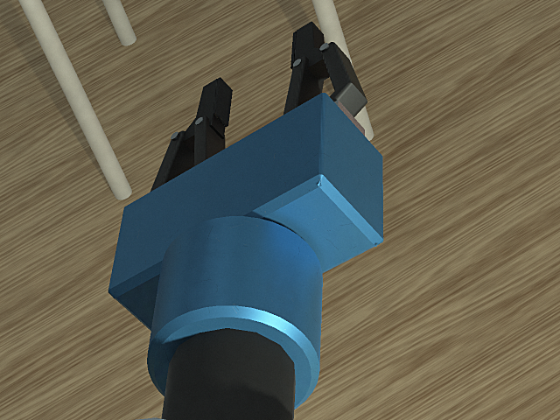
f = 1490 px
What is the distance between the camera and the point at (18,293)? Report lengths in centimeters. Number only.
218
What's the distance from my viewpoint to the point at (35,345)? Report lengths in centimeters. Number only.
210
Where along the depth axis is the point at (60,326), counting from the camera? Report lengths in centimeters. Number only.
211
